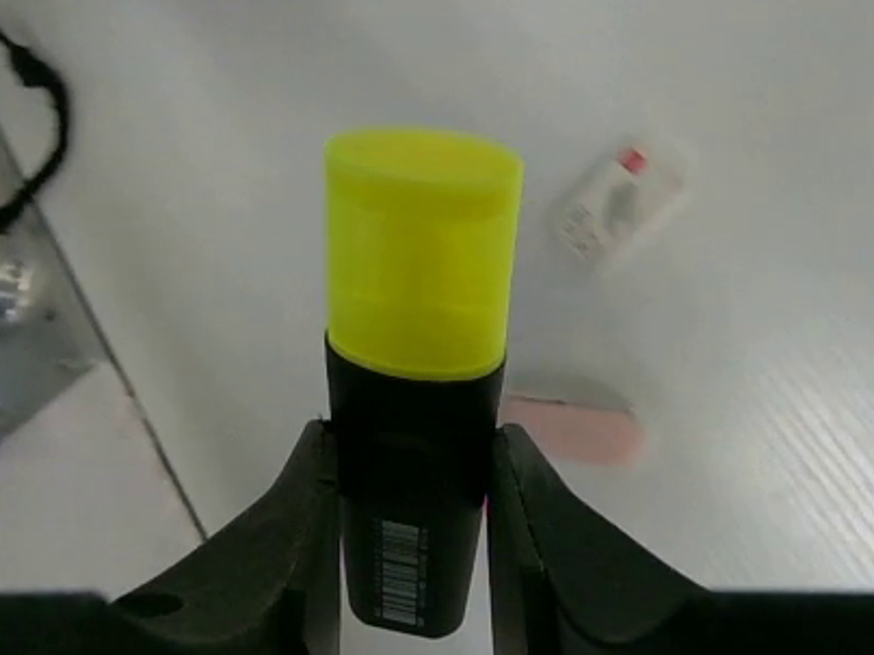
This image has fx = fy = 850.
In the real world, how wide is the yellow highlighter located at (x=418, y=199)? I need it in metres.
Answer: Approx. 0.027 m.
